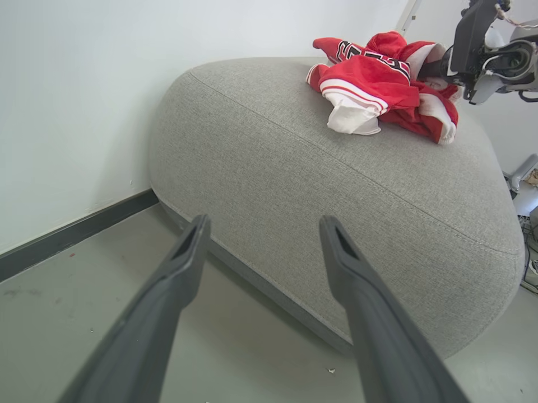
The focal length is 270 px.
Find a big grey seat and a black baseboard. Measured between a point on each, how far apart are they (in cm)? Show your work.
Big grey seat: pixel (297, 168), depth: about 32.8 cm
Black baseboard: pixel (28, 255), depth: about 40.8 cm
Difference in the image plane: about 42.3 cm
Depth difference = 40.8 - 32.8 = 8.0 cm
Distance = sqrt(difference in the image plane^2 + depth difference^2) = sqrt(42.3^2 + 8.0^2) = 43.0 cm
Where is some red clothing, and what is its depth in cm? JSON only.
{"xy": [381, 84], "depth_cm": 32.1}
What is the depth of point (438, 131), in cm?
36.3
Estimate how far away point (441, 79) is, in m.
0.354
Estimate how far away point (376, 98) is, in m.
0.305
